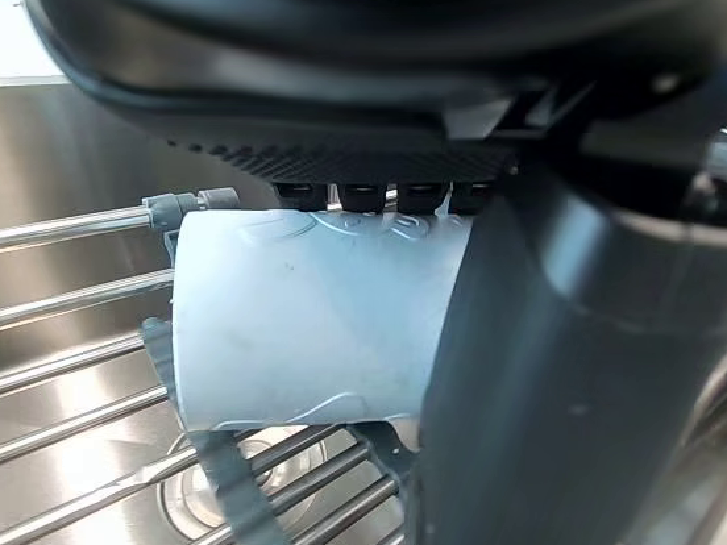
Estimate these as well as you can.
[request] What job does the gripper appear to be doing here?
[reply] Handling a cup at a sink rack
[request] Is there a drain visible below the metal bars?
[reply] Yes, a round drain can be seen beneath the bars.
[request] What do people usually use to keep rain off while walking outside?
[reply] An umbrella
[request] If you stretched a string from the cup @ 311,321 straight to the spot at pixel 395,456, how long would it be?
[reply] I'd say 1.6 in.
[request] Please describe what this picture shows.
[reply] A black gripper is at a white cup lying on its side on a rack of metal bars over a stainless steel sink.
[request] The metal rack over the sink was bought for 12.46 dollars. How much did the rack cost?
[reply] 12.46 dollars
